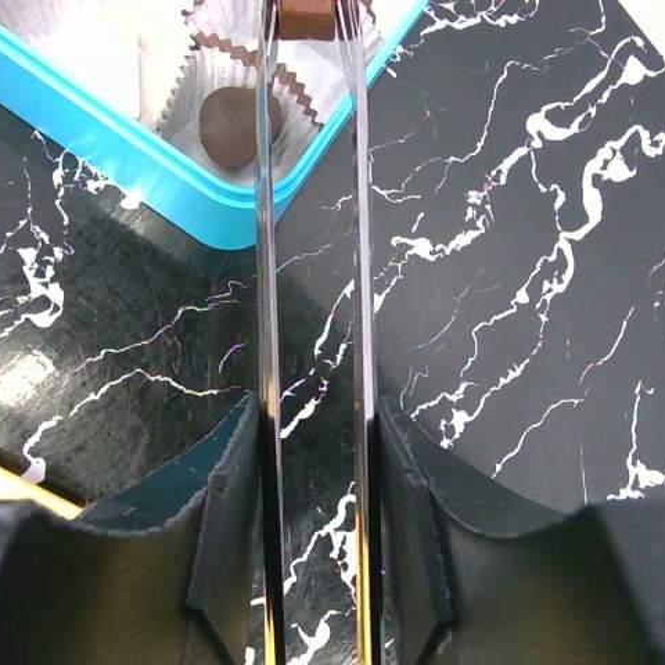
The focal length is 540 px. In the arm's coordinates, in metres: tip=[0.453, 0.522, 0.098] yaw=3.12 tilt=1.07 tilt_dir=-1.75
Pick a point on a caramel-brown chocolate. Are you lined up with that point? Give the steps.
Caramel-brown chocolate: at (308, 27)
Spot straight below the gripper: (268, 418)
Offset right in the picture ~ -0.008 m, ignoring height (the point only appears right of the landing spot because of the viewpoint)
Offset up in the picture ~ 0.099 m
Picture right, in the arm's axes = (cos(yaw), sin(yaw)) = (cos(3.12), sin(3.12)) = (-1.000, 0.022)
Picture up, in the arm's axes = (-sin(yaw), cos(yaw)) = (-0.022, -1.000)
Move = offset right * picture right + offset up * picture up = -0.008 * (-1.000, 0.022) + 0.099 * (-0.022, -1.000) = (0.006, -0.099) m
Goal = tip + move = (0.453, 0.522) + (0.006, -0.099) = (0.459, 0.423) m
Length of the move = sqrt(0.006**2 + (-0.099)**2) = 0.099 m
Lined up (within 0.02 m)? 0.099 >= 0.02, so no
